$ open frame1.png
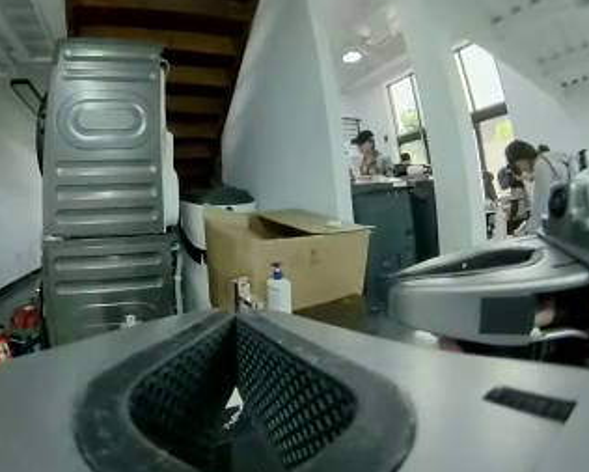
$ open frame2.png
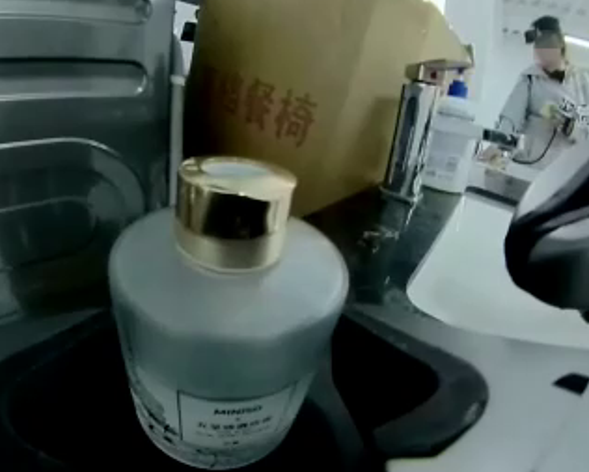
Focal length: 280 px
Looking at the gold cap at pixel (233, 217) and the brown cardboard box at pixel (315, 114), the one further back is the brown cardboard box.
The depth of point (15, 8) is 13.3 centimetres.
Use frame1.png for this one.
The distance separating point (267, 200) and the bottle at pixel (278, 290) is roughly 114.8 centimetres.
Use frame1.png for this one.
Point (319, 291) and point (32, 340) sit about 145.1 centimetres from each other.
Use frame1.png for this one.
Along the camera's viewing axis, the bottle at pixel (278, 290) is 88.8 centimetres out.
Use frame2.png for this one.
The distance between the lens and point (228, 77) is 49.7 centimetres.
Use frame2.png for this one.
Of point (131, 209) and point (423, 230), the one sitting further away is point (131, 209).
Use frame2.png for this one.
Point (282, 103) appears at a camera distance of 44.9 centimetres.
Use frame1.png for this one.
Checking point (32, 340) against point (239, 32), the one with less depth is point (32, 340).
